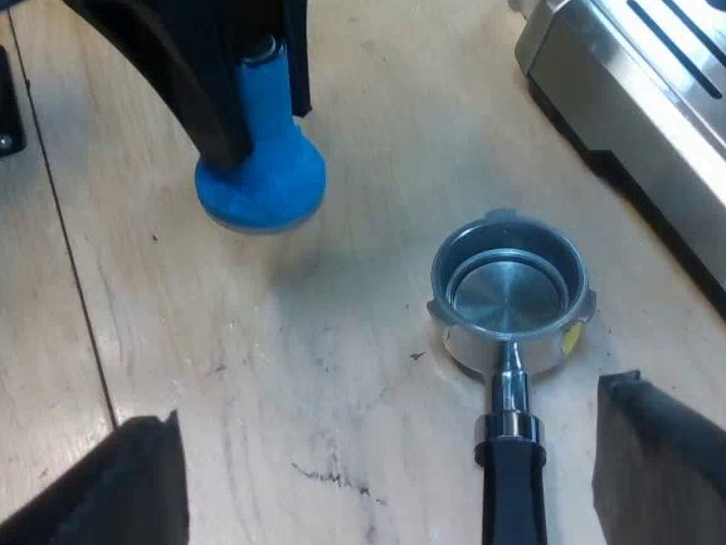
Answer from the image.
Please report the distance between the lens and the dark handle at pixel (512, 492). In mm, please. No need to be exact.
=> The camera is 266 millimetres from the dark handle at pixel (512, 492).
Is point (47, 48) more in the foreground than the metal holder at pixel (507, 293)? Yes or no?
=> No
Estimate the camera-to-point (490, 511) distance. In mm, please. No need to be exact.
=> Around 264 millimetres.
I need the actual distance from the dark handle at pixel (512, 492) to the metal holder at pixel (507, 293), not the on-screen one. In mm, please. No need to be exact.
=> Best guess: 82 millimetres.
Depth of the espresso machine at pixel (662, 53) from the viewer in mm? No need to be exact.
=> Approximately 330 millimetres.
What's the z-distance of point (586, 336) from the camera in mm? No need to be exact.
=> Close to 324 millimetres.
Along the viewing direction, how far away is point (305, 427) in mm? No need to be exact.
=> Close to 307 millimetres.
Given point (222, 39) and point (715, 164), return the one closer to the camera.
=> That's point (222, 39).
